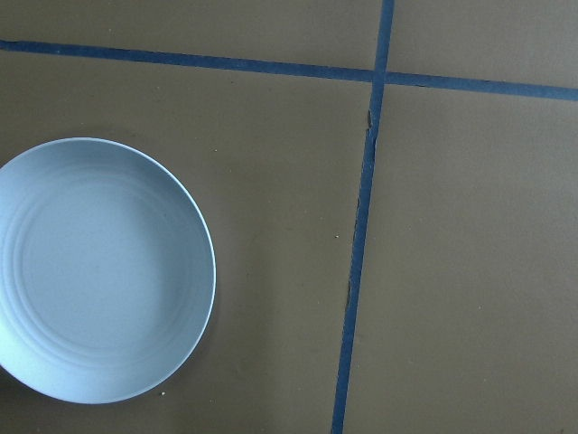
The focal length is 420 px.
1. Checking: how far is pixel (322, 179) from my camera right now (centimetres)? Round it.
approximately 37 cm
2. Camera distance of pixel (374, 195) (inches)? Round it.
approximately 14 in
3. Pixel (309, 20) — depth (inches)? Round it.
approximately 14 in
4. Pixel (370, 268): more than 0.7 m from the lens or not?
nope
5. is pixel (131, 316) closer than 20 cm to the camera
nope
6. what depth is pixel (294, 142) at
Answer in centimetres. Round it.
approximately 37 cm
